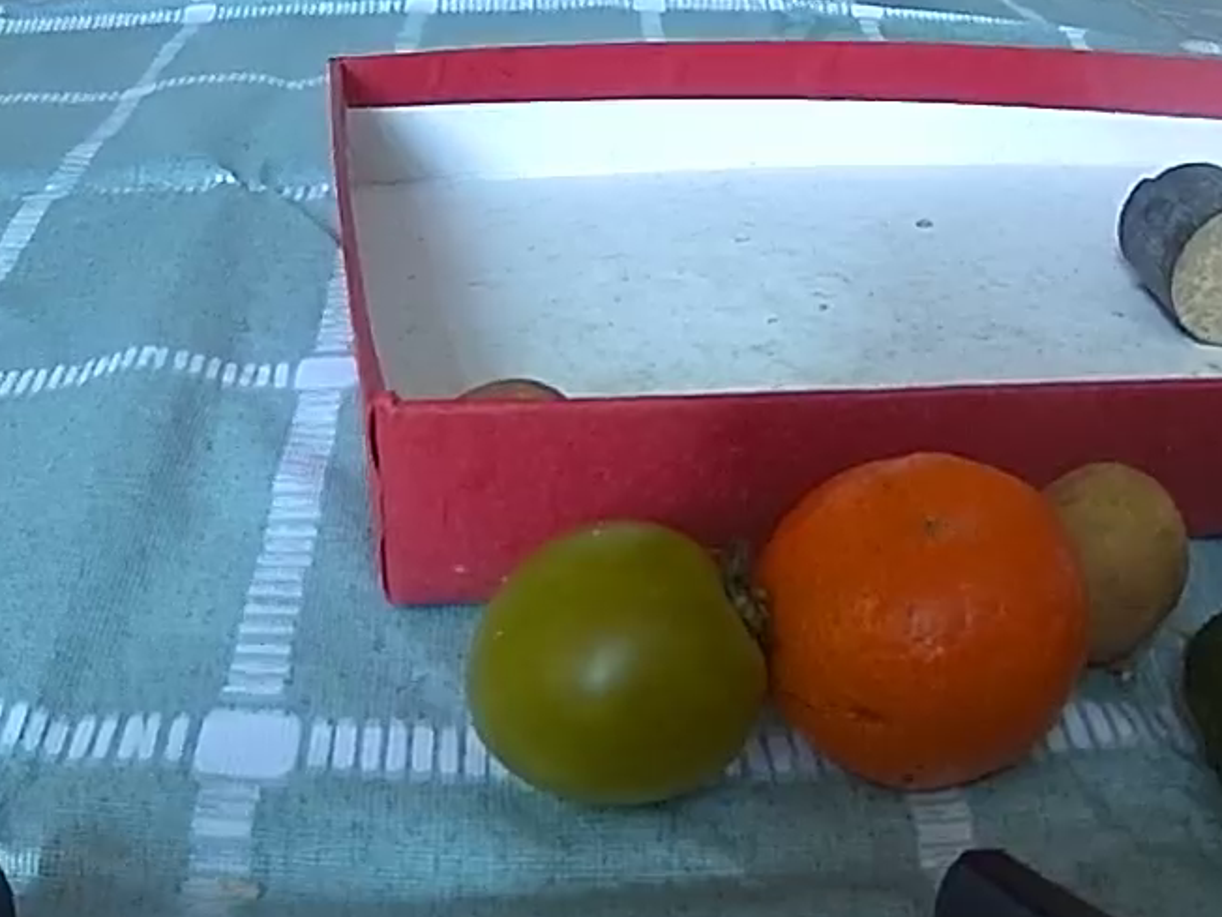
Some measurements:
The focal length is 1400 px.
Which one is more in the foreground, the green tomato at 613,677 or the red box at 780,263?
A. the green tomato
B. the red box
A
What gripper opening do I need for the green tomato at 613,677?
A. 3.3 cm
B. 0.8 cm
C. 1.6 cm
A
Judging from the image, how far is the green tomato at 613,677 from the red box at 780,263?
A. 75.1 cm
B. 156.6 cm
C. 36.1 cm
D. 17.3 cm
D
